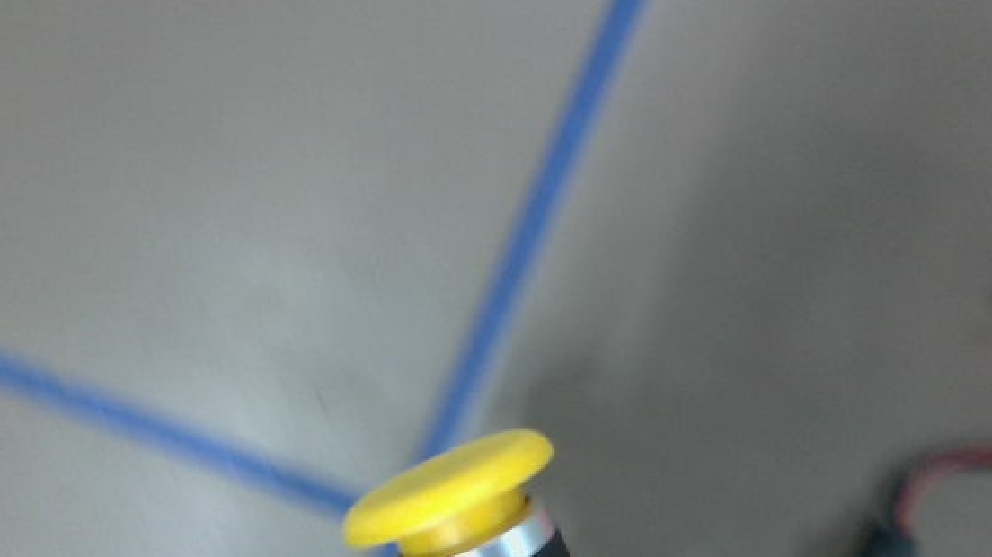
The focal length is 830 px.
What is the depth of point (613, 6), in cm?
25.6
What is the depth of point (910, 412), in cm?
26.5
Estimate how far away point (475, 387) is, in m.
0.266
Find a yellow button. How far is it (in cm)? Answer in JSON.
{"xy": [462, 496], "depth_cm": 13.3}
